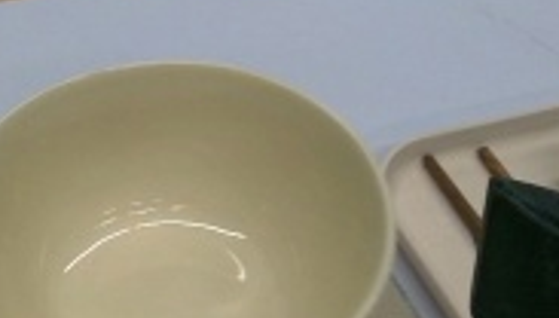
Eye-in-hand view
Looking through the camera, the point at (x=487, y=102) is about 33.2 cm away.
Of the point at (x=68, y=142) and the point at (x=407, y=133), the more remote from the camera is the point at (x=407, y=133).
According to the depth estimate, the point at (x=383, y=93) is 33.0 cm from the camera.
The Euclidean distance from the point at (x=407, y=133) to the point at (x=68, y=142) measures 16.0 cm.
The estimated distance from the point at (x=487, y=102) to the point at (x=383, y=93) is 4.7 cm.
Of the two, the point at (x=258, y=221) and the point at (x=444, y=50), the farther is the point at (x=444, y=50).
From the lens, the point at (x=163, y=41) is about 34.2 cm away.
